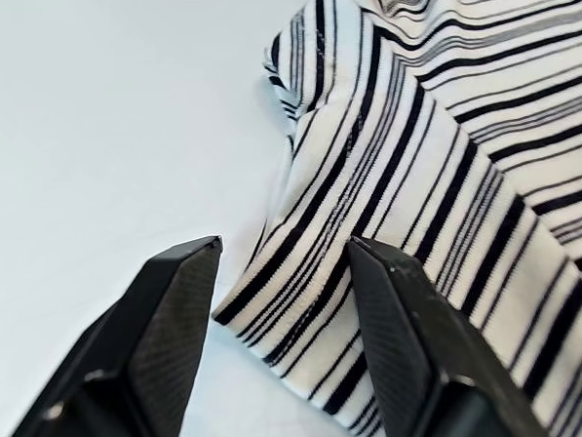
Operator: What depth would a depth sensor at the camera report for the spot at (489, 239)?
a: 4.1cm b: 6.4cm c: 9.9cm d: 15.4cm
Robot: c
Operator: So how far away from us is the spot at (387, 202) in this picture?
a: 10.6cm b: 17.1cm
Robot: a
Operator: does the spot at (272, 123) exceed 8cm in distance from the camera
a: Yes b: No
Robot: a
Operator: How far would I have to move to get from the spot at (489, 239) to the spot at (449, 186) in a straight line?
a: 2.2cm b: 0.5cm c: 0.2cm d: 1.0cm
Robot: a
Operator: Please compute the straight-line distance between the spot at (365, 204) and the spot at (405, 225). Measure in cm.
Robot: 1.6cm
Operator: i need the depth for the spot at (365, 204)
a: 10.5cm b: 22.4cm
Robot: a
